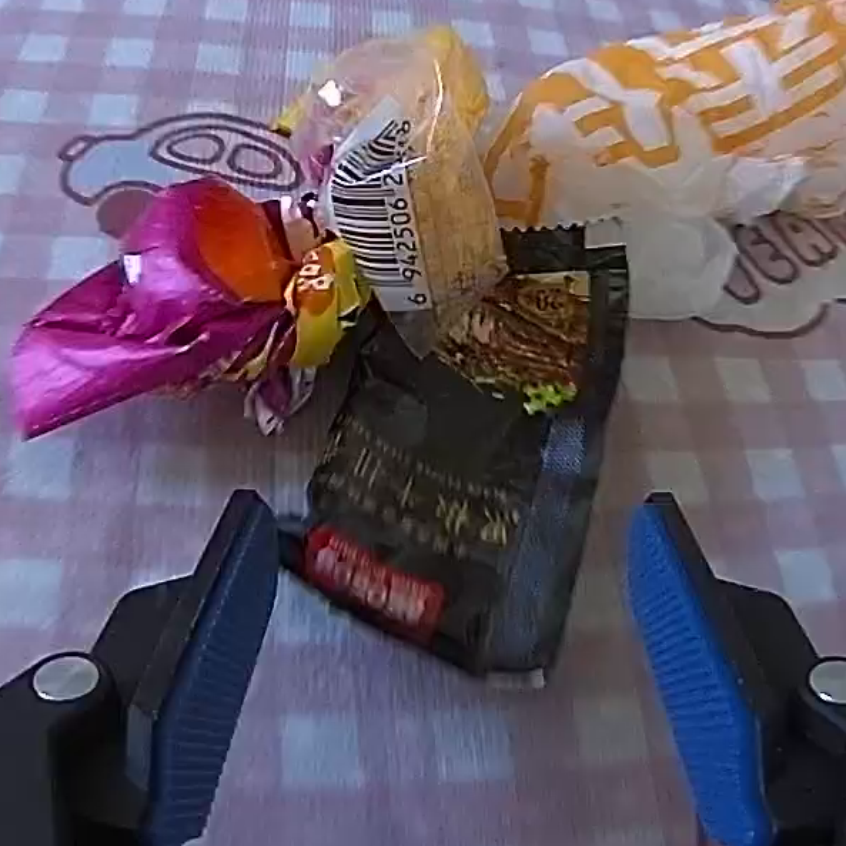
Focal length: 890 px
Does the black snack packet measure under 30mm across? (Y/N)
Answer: N
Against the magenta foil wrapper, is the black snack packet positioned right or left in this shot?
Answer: right
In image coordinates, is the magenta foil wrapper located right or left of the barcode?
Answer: left
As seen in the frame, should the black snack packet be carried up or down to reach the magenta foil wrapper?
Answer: up
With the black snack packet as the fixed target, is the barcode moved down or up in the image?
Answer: down
